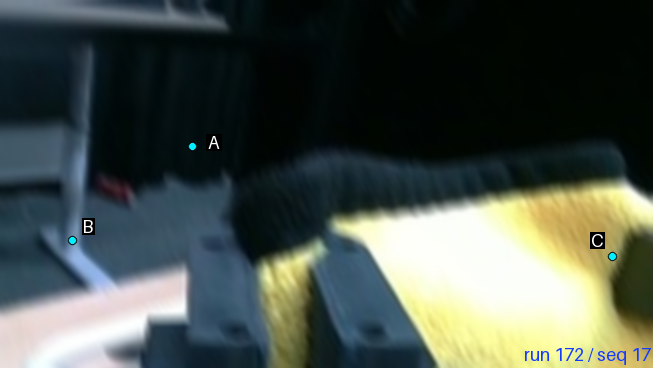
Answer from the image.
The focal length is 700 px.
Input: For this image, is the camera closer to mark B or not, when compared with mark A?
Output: Yes.
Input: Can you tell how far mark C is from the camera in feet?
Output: 0.6
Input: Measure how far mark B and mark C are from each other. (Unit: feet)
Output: 5.9
